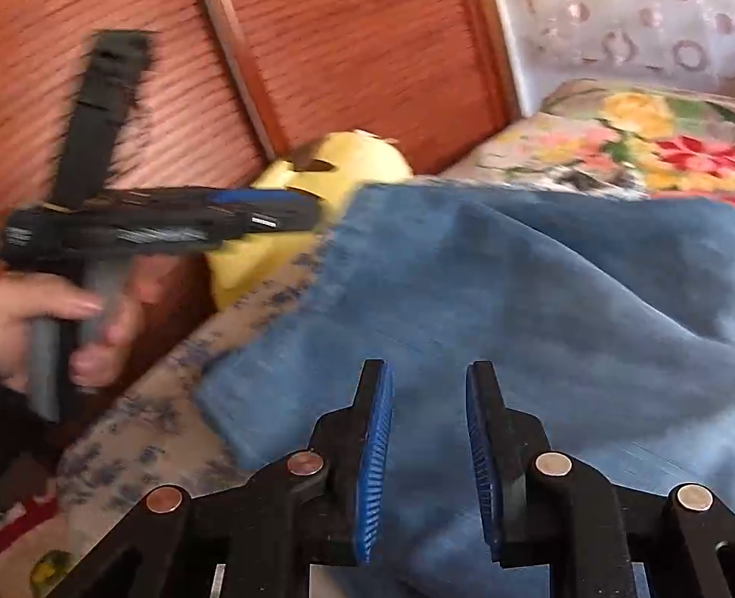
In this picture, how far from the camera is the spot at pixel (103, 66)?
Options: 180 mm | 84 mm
180 mm
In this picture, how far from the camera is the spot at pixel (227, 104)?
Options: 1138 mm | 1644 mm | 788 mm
788 mm
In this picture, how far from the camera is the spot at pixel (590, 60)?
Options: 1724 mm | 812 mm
1724 mm
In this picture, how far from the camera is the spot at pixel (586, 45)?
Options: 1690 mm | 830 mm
1690 mm
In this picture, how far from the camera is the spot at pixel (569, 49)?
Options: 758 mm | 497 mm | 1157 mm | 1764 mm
1764 mm
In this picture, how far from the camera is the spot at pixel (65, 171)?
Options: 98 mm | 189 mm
189 mm
